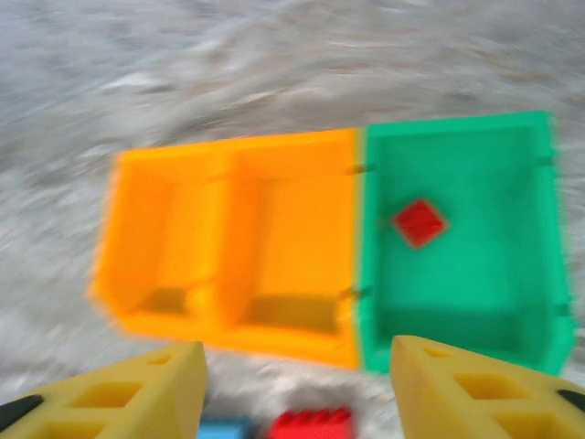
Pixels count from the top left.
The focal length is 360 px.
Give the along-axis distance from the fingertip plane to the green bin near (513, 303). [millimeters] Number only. 144
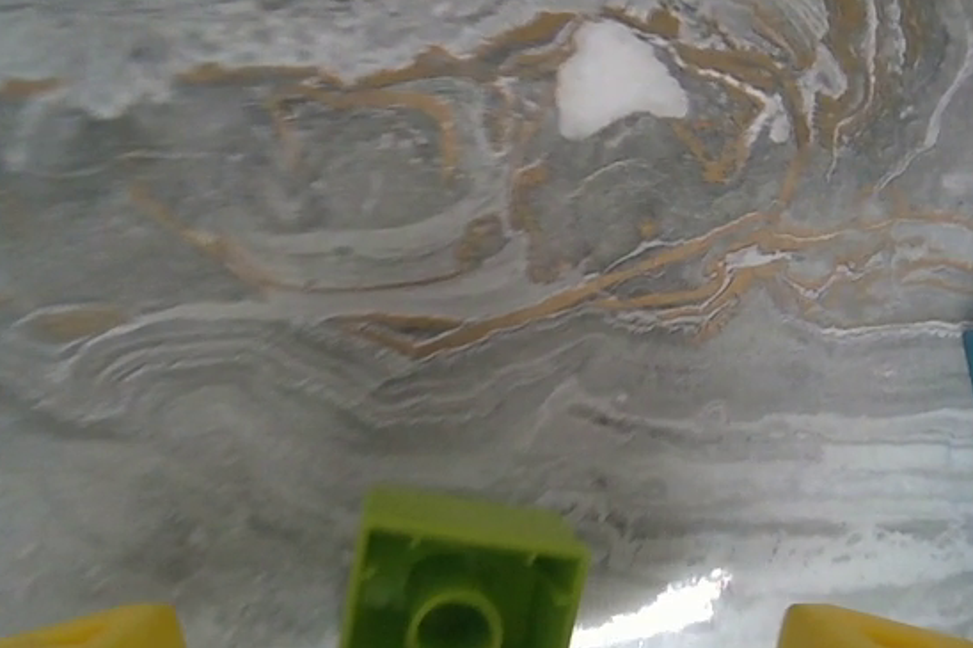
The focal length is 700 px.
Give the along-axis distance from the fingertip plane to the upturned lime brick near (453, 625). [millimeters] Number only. 9
